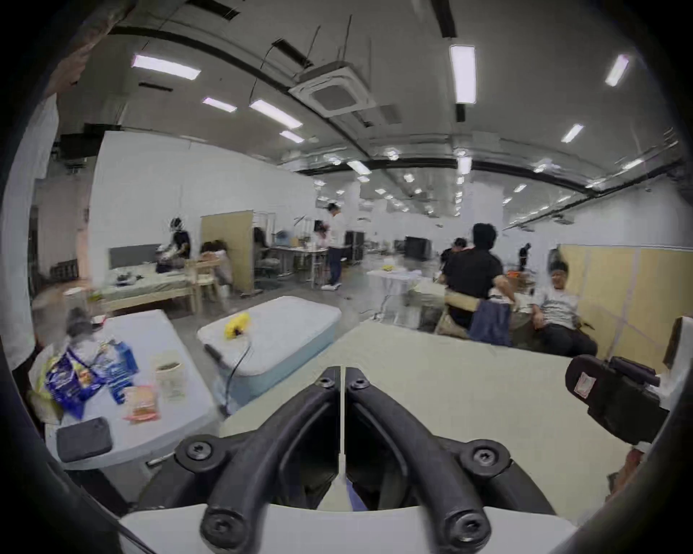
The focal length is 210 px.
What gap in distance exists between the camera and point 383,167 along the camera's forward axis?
20.292 feet

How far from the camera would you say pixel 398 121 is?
17.437 feet

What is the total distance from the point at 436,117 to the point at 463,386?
6.97 metres

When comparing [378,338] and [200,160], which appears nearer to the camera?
[378,338]

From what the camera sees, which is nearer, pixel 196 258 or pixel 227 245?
pixel 196 258

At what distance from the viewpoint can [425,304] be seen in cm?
218.0

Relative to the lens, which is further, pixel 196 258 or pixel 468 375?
pixel 196 258

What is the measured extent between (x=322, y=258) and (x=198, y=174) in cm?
340.4

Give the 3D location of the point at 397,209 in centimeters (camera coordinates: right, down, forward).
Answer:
(197.1, -265.3, 747.1)

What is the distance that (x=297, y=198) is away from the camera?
19.704 ft

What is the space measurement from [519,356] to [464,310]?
53.7 centimetres

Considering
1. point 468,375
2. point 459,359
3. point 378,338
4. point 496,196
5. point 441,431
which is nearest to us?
point 441,431

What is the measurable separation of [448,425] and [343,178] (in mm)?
7691

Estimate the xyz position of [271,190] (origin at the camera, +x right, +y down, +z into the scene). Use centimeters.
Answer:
(-208.9, -246.2, 517.1)

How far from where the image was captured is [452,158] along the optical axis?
4.95m

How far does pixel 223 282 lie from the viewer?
2.82 m

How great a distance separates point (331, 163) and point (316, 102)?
4730 millimetres

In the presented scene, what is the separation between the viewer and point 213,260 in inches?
92.57

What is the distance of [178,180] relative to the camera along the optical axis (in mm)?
2979

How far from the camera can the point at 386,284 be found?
233.4cm

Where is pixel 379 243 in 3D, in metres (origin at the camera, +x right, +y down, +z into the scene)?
(1.263, -1.347, 7.767)

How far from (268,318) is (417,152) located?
7.13m

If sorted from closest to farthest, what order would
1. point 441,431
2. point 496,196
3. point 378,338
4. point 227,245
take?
point 441,431, point 378,338, point 227,245, point 496,196
